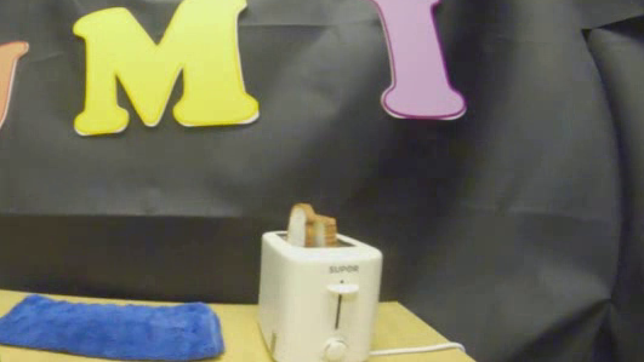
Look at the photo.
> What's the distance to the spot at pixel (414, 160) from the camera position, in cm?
66.8 centimeters.
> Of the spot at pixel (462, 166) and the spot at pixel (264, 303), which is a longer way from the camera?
The spot at pixel (462, 166).
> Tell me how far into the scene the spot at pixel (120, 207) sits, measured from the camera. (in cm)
61.5 centimeters.
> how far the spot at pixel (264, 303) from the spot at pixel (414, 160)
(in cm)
36.8 centimeters.
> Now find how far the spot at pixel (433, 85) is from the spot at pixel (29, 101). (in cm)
78.7 centimeters.
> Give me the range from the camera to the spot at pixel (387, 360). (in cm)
47.2 centimeters.
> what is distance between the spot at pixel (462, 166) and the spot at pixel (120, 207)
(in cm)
62.4 centimeters.
